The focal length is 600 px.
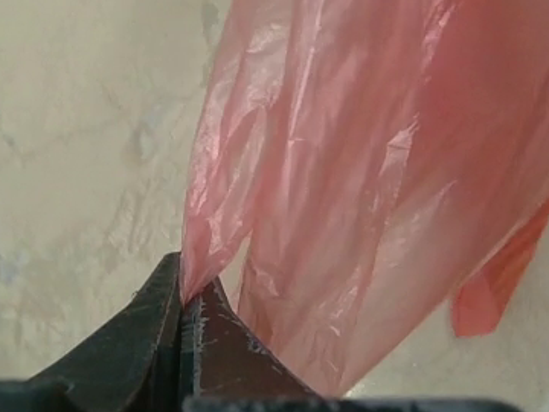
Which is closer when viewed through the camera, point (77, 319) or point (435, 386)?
point (435, 386)

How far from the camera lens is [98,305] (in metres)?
0.399

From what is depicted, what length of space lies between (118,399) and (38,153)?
0.413 metres

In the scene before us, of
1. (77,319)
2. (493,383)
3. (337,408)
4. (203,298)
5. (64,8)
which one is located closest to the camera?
(337,408)

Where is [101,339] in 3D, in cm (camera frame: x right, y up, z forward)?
(-2.7, -2.0, 9.1)

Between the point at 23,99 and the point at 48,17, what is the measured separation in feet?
0.233

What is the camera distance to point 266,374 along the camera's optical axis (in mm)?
80

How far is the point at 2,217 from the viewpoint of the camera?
17.43 inches

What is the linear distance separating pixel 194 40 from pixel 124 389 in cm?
36.6

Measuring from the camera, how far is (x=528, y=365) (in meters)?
0.307

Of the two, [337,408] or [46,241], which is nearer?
[337,408]

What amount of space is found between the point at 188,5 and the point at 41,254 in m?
0.209

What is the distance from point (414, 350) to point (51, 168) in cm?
28.3

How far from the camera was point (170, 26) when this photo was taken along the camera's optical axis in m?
0.417

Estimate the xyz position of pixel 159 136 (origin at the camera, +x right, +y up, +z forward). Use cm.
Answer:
(-8.0, 4.8, 40.4)

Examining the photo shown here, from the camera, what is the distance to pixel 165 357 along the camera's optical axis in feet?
0.285

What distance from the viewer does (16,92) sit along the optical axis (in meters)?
0.460

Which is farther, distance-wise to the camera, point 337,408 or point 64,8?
point 64,8

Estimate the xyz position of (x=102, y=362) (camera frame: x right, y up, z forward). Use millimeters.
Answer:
(-24, -21, 81)

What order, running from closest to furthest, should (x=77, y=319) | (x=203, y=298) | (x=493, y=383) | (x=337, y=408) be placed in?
(x=337, y=408), (x=203, y=298), (x=493, y=383), (x=77, y=319)

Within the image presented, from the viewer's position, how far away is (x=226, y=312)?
104 mm

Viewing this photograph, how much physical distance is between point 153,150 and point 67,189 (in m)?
0.076

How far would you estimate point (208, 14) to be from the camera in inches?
16.03
